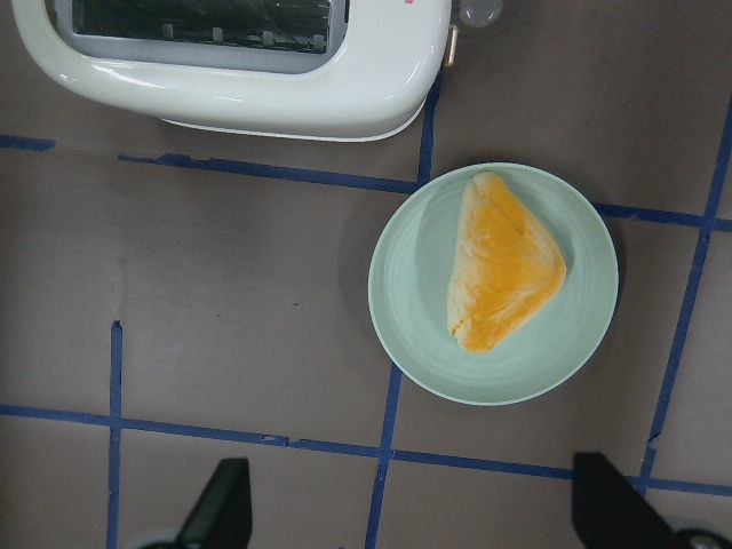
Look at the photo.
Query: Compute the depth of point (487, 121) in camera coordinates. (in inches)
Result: 16.5 in.
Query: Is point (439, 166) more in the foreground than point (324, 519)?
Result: Yes.
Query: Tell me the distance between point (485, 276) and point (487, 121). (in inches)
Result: 4.9 in.
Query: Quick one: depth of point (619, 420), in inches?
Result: 18.3 in.
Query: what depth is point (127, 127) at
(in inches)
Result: 16.7 in.
